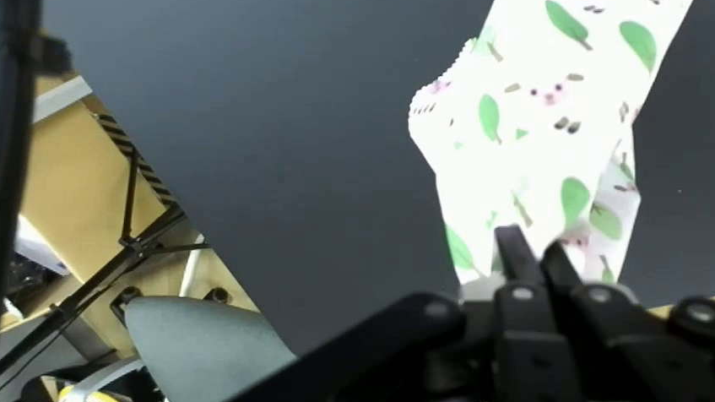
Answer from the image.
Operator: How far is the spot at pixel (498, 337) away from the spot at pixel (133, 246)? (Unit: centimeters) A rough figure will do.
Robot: about 138 cm
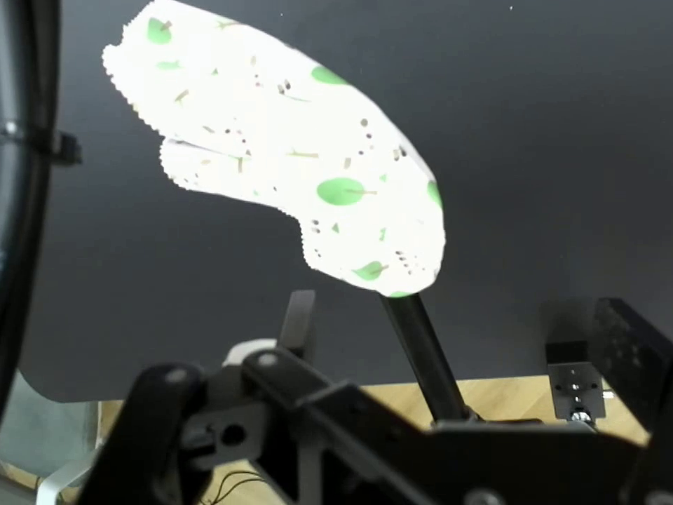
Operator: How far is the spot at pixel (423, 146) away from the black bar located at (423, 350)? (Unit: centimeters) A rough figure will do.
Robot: about 24 cm
